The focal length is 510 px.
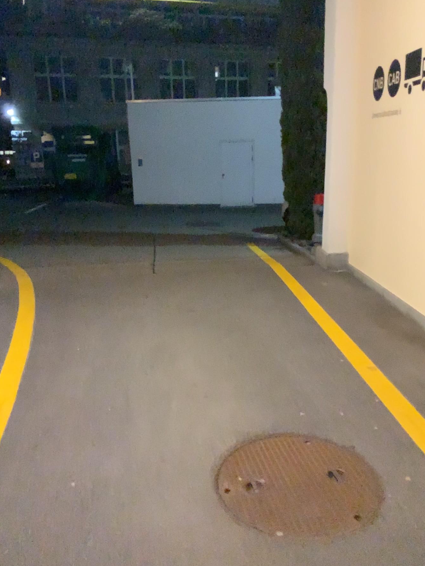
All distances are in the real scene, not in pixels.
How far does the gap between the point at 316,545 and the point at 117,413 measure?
4.57 ft

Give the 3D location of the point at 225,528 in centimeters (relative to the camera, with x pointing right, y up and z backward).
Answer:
(5, -98, -205)

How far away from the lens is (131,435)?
2.73 m

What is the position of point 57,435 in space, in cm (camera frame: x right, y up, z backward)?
(-83, -82, -273)

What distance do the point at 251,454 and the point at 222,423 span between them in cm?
34

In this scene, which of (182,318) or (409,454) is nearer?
(409,454)

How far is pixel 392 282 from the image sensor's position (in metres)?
4.72

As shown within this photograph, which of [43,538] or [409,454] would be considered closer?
[43,538]

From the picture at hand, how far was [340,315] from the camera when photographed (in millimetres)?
4466

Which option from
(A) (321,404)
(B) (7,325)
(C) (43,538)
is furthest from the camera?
(B) (7,325)

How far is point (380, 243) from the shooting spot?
4.91 metres

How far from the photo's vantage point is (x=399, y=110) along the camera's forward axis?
14.5 feet

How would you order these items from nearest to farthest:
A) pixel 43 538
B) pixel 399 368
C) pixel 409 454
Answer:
pixel 43 538, pixel 409 454, pixel 399 368

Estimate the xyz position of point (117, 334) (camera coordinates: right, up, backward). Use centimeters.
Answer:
(-78, -43, -416)

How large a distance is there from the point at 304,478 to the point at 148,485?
714mm

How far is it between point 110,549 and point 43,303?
3355mm

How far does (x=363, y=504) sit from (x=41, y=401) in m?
1.94

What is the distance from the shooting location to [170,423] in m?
2.84

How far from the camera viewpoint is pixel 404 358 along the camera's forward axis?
360cm

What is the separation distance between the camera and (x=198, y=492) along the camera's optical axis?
7.43 ft

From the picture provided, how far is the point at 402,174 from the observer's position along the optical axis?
14.7 ft

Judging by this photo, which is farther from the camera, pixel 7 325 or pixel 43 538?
pixel 7 325

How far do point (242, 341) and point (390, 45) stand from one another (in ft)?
9.80
